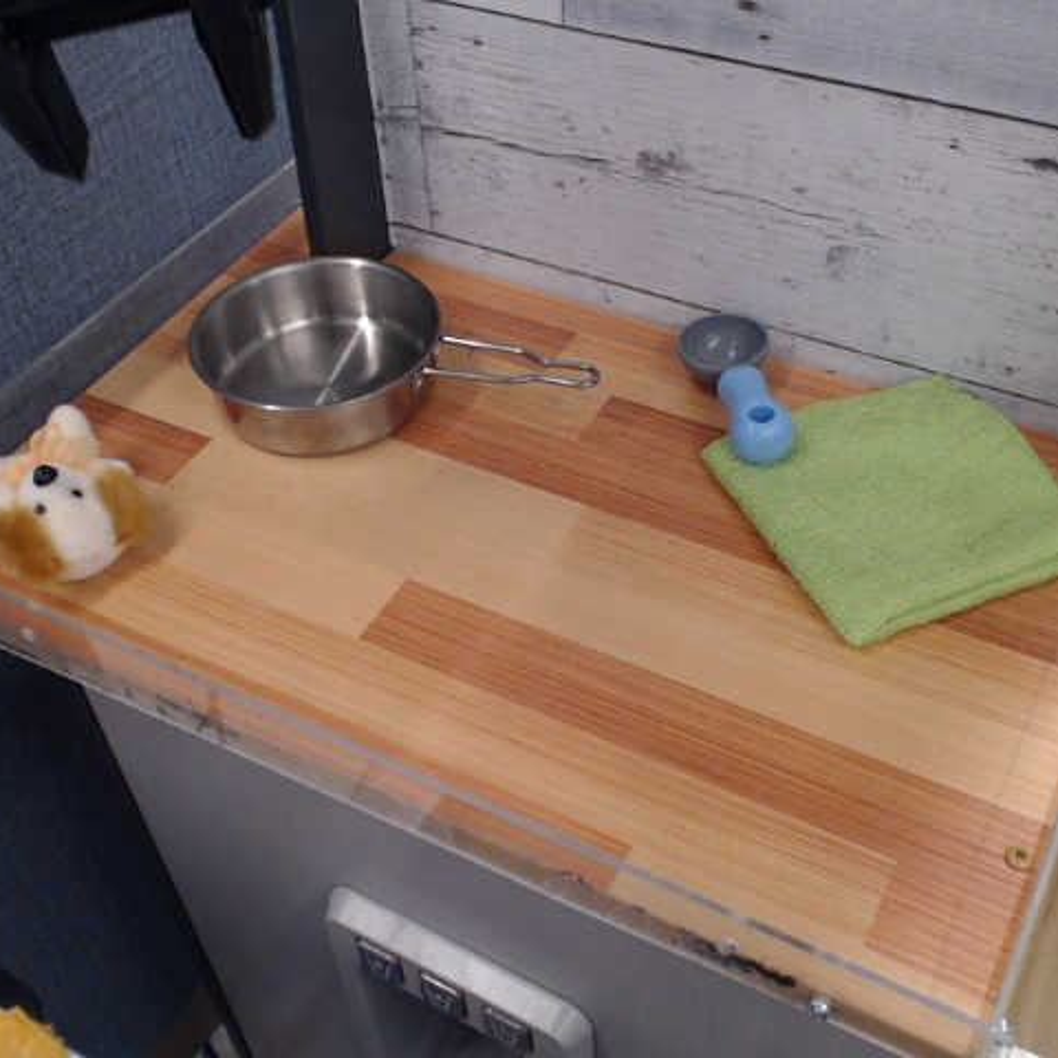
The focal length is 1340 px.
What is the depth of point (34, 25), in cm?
35.5
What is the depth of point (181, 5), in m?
0.358
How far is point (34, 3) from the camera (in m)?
0.355
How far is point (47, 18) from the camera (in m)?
0.355
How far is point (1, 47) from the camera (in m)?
0.349
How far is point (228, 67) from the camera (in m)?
0.365
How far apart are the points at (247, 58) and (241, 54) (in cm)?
0.2
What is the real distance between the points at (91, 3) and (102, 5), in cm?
0.3
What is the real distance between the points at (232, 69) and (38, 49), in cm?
5.8
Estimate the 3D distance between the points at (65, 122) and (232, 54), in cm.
5.9
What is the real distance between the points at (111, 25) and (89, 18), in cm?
0.6
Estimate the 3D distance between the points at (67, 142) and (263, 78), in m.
0.061
